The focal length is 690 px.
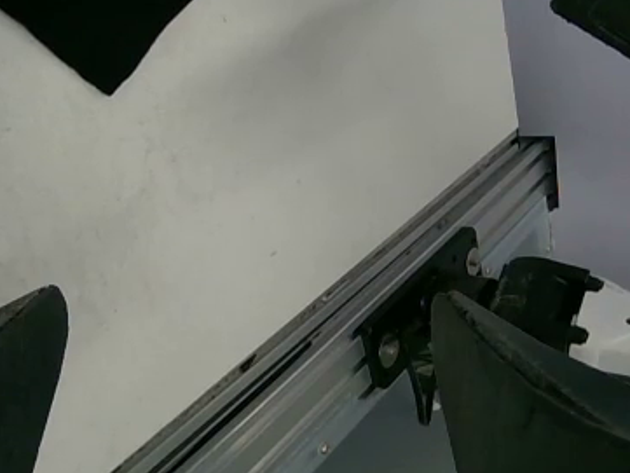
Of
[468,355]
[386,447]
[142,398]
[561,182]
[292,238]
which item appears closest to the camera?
[468,355]

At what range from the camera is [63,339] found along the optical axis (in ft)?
0.478

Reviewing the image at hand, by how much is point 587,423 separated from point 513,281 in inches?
19.90

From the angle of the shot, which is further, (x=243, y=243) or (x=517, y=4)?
(x=517, y=4)

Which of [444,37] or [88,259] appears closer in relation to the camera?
[88,259]

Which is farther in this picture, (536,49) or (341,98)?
(536,49)

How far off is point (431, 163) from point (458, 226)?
85 mm

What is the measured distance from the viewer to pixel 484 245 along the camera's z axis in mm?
750

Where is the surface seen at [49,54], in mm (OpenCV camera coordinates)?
(-139, -95, 348)

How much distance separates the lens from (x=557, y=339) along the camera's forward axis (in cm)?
53.3

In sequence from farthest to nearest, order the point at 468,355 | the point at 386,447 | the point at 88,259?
the point at 386,447 → the point at 88,259 → the point at 468,355

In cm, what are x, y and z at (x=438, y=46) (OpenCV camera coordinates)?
(11.5, -17.7, 64.3)

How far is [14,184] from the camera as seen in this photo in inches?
13.39

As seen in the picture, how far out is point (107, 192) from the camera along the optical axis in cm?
38.3

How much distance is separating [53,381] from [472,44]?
63.2 centimetres

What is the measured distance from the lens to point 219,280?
45.6cm

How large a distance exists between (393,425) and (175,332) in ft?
0.944

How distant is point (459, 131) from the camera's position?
687mm

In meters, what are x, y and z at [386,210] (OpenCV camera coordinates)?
(0.061, -0.023, 0.600)

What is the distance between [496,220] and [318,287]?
0.309 meters

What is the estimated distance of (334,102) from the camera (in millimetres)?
532

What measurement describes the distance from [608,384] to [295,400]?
44.9 cm

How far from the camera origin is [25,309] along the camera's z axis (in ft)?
0.402
